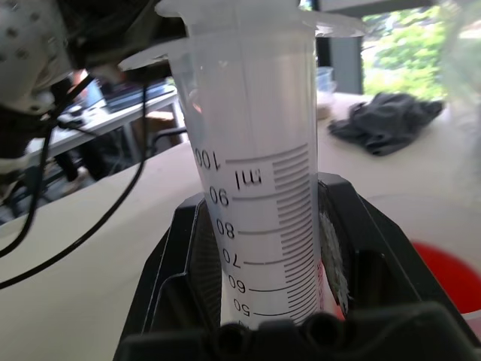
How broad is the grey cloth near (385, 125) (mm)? 148 mm
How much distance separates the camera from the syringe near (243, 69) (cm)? 6.3 cm
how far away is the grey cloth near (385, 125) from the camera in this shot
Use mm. 470 mm
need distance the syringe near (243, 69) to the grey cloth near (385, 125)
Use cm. 47.4 cm
